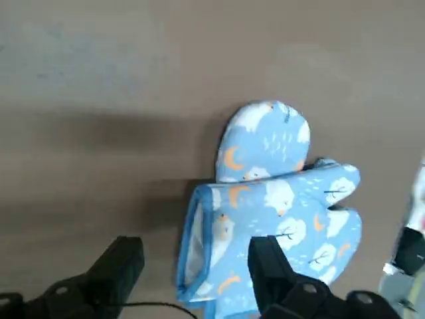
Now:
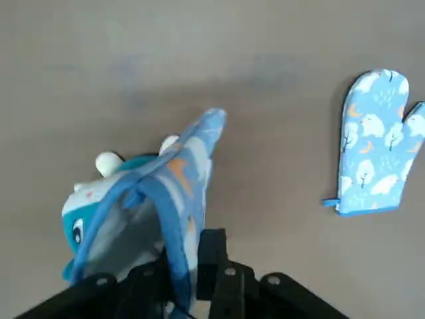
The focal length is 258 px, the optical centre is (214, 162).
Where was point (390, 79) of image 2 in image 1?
[286, 118]
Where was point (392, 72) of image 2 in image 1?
[290, 109]
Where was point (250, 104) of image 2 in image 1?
[37, 122]
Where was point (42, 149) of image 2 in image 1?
out of view
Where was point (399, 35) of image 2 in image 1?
[298, 60]
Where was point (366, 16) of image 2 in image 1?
[255, 17]
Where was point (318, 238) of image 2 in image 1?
out of view
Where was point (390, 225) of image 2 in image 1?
out of view
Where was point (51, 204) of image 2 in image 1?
out of view
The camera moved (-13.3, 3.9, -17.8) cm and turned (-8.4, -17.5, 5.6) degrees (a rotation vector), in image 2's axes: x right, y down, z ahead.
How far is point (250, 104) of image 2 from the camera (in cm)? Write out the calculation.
Match in image 1: (37, 122)
Lens distortion: small
With the camera's turn undone = (37, 122) rotated by (8.4, 17.5, -5.6) degrees = (128, 103)
Disparity in x = 128 - 250 = -122 px
Pixels from centre = 128 - 214 = -86 px
Depth = (focal length * move right - pixels from centre * move ahead) / disparity = (258 * (-13.3) - (-86) * (-17.8)) / (-122) = (-3431.4 - 1530.8) / (-122) = -4962.2 / (-122) = 40.7 cm
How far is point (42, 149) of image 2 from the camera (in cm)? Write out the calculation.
Match in image 1: out of view, so can't triangulate
Estimated depth ~ 38.5 cm
